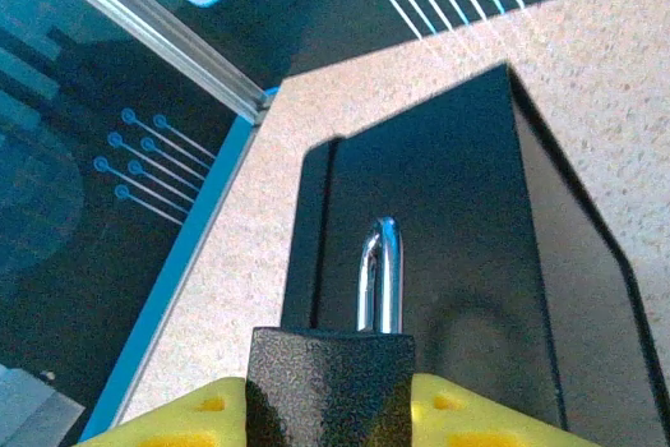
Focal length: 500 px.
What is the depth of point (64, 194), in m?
0.611
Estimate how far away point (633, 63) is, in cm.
33.0
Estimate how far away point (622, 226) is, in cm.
28.5
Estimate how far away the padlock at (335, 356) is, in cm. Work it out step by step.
Physical span ≈ 2.8 cm
Endpoints: (250, 354), (413, 358)
Span in the image = √((413 − 250)² + (358 − 354)²) = 163 px
Distance = focal length × physical span / span in the image = 500 × 2.8 / 163 = 8.6 cm
